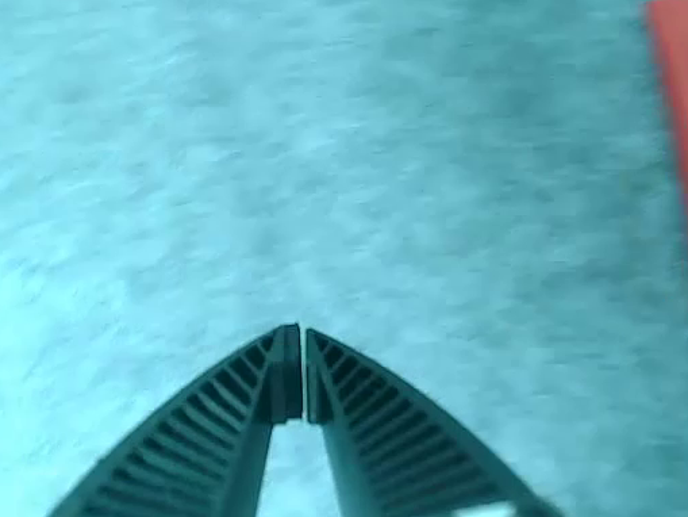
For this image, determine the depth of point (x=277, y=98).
28.4 cm
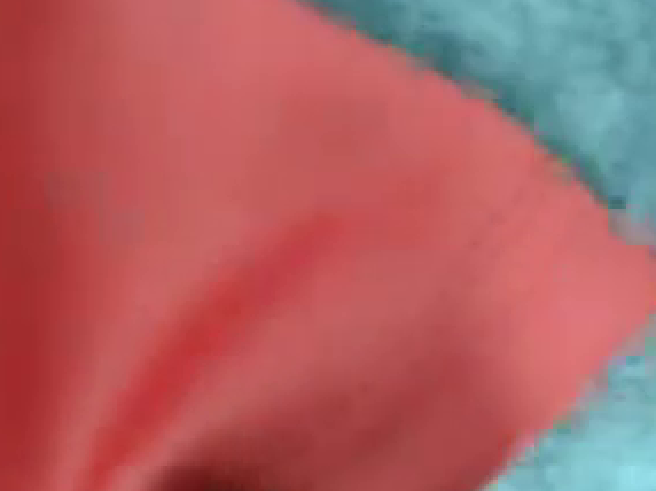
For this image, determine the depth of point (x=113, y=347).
10.9 cm
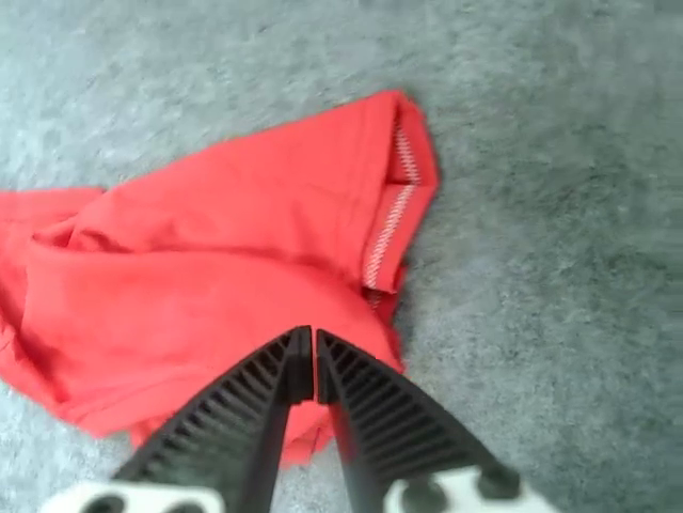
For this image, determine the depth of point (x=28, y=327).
27.8 cm
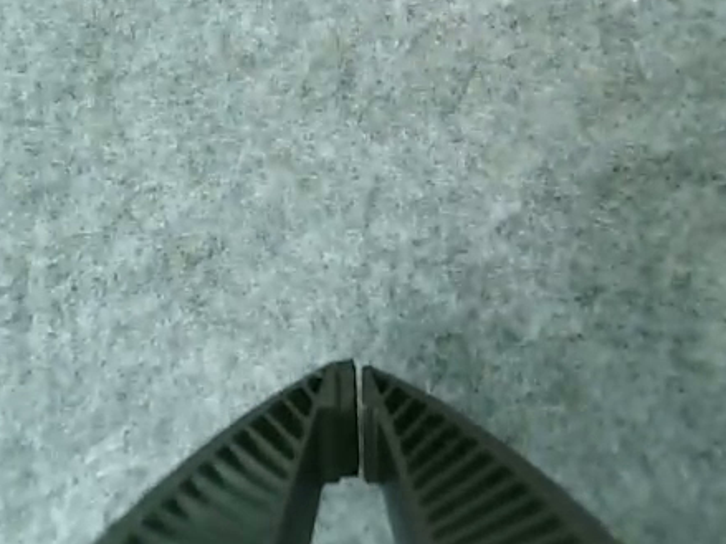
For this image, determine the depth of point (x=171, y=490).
9.6 cm
